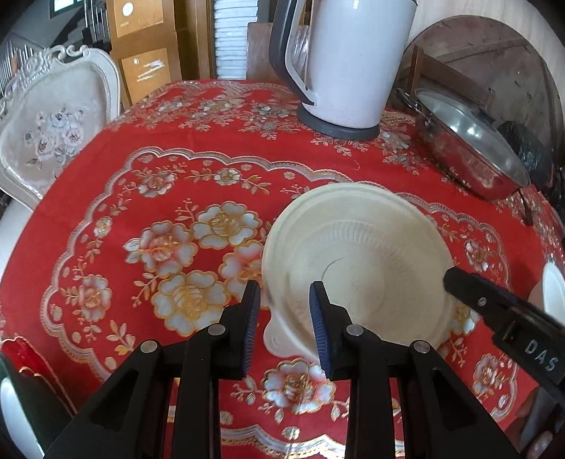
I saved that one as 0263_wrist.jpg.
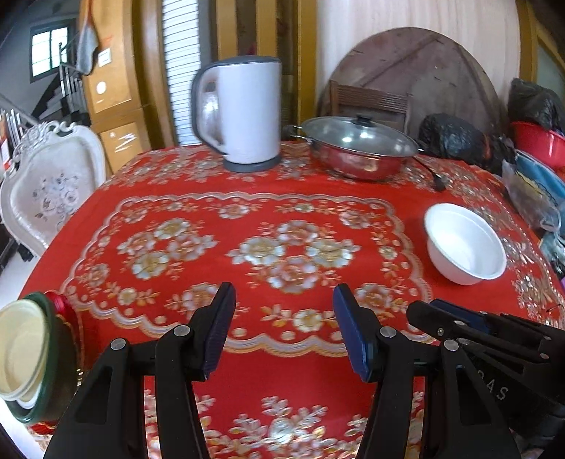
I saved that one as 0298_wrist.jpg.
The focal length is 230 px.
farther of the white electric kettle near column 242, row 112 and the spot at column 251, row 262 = white electric kettle near column 242, row 112
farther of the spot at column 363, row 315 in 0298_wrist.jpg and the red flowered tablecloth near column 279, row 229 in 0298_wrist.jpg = red flowered tablecloth near column 279, row 229 in 0298_wrist.jpg
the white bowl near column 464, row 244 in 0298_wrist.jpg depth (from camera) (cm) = 29
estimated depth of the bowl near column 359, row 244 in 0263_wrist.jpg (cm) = 18
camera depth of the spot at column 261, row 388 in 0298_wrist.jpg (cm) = 17
